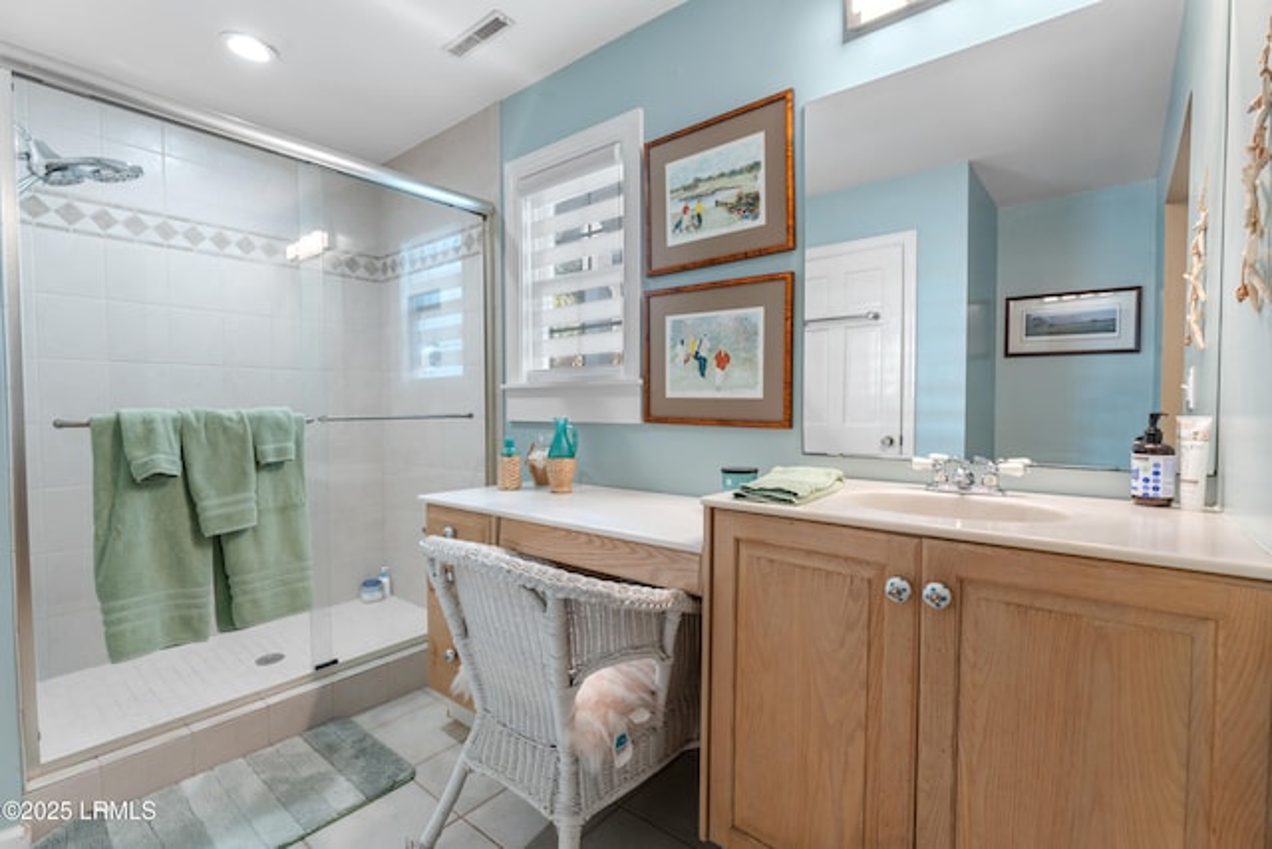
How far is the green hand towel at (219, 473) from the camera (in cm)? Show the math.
Edges: (212, 410), (228, 534)
True size ~ 38.5 cm
Size in pixels = sqrt((228 - 212)**2 + (534 - 410)**2) = 125 px
Focal length ~ 580 px
Distance from the camera = focal length * true size / size in pixels = 580 * 38.5 / 125 = 178.6 cm
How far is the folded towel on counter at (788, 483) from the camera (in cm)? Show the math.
Edges: (740, 485), (842, 485)
True size ~ 22.5 cm
Size in pixels = 842 - 740 = 102 px
Distance from the camera = focal length * true size / size in pixels = 580 * 22.5 / 102 = 127.9 cm
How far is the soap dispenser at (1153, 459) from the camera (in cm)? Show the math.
Edges: (1153, 412), (1153, 506)
True size ~ 18.7 cm
Size in pixels = 506 - 412 = 94 px
Distance from the camera = focal length * true size / size in pixels = 580 * 18.7 / 94 = 115.4 cm
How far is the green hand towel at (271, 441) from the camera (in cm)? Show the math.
Edges: (247, 422), (305, 422)
True size ~ 19.4 cm
Size in pixels = 305 - 247 = 58 px
Distance from the camera = focal length * true size / size in pixels = 580 * 19.4 / 58 = 194.0 cm
